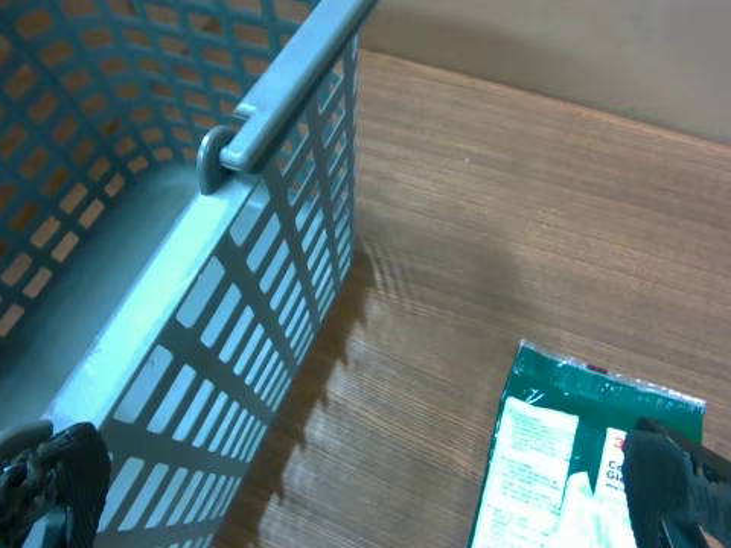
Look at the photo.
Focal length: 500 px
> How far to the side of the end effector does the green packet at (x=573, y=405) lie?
Right by 15.0 cm
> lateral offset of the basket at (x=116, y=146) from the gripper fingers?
Left by 22.4 cm
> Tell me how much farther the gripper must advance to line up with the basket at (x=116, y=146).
37.3 cm
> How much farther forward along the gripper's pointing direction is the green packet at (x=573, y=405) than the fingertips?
21.0 cm
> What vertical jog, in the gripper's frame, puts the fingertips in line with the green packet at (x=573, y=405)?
Down by 17.1 cm
